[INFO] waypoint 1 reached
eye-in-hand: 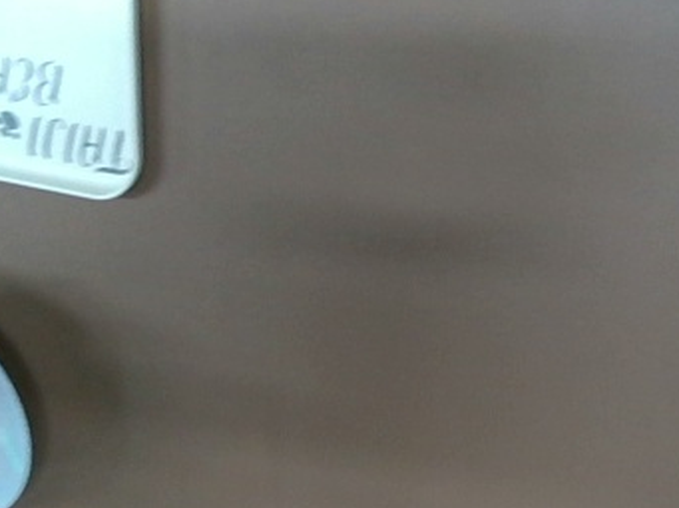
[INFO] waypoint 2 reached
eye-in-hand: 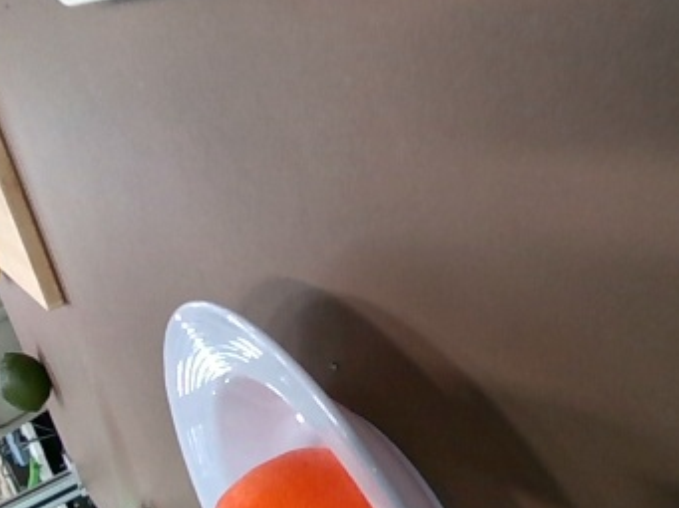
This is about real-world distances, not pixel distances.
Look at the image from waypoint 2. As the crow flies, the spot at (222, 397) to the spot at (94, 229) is 0.248 metres.
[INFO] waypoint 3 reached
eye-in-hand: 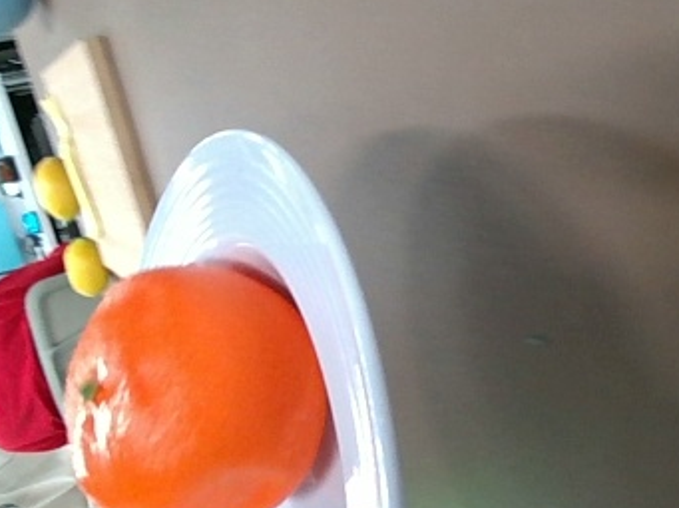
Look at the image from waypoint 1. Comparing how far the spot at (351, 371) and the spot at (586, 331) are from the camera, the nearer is the spot at (586, 331).
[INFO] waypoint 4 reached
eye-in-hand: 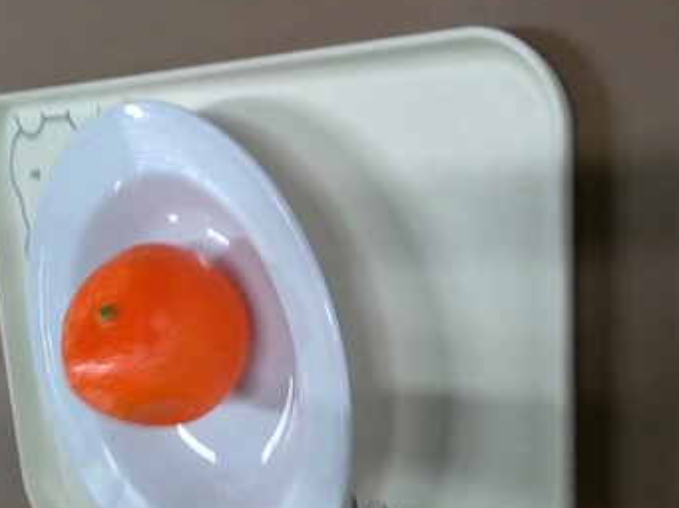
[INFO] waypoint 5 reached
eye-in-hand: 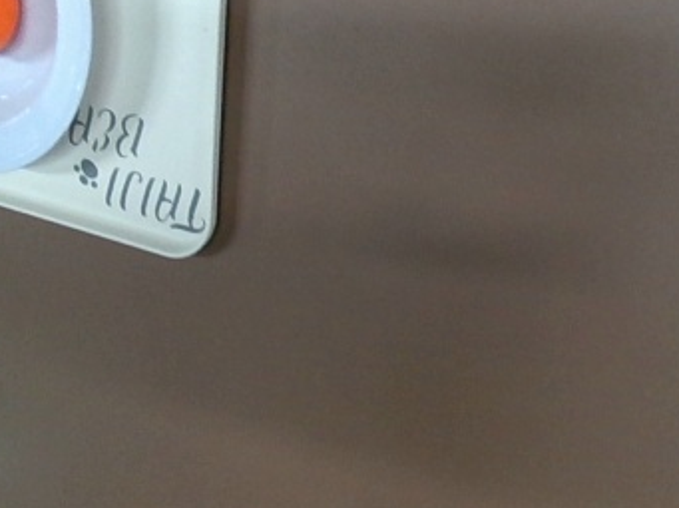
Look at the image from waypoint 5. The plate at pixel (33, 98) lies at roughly 0.543 metres from the camera.
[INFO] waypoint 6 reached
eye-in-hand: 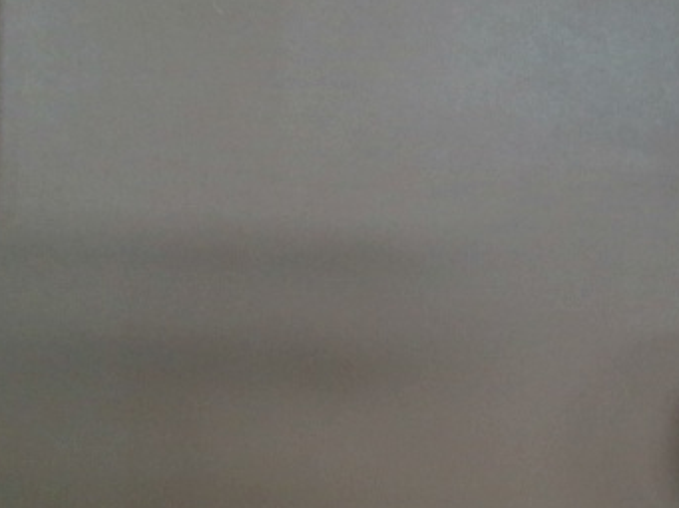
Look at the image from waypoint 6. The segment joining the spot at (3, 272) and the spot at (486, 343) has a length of 0.426 metres.
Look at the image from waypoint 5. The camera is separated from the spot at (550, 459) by 0.449 metres.
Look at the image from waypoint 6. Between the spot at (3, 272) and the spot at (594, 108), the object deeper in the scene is the spot at (3, 272).
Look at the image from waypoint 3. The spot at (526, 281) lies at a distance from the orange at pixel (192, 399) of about 0.108 metres.
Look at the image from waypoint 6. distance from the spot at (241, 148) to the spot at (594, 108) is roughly 0.292 metres
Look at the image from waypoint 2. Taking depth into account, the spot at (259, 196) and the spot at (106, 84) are 0.146 metres apart.
